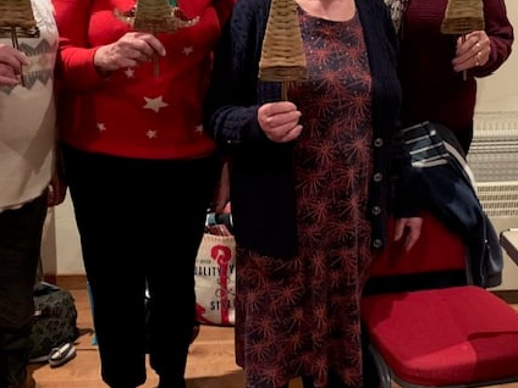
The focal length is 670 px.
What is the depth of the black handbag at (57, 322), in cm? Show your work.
Edge pixels: (45, 280), (40, 363)
Actual size ≈ 28.8 cm
Apparent size = √((45 − 40)² + (363 − 280)²) = 83 px
Depth = focal length × actual size / apparent size = 670 × 28.8 / 83 = 232.5 cm
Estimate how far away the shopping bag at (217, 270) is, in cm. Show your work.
Edge pixels: (213, 214), (212, 325)
Actual size ≈ 39.7 cm
Apparent size = √((213 − 212)² + (325 − 214)²) = 111 px
Depth = focal length × actual size / apparent size = 670 × 39.7 / 111 = 239.6 cm
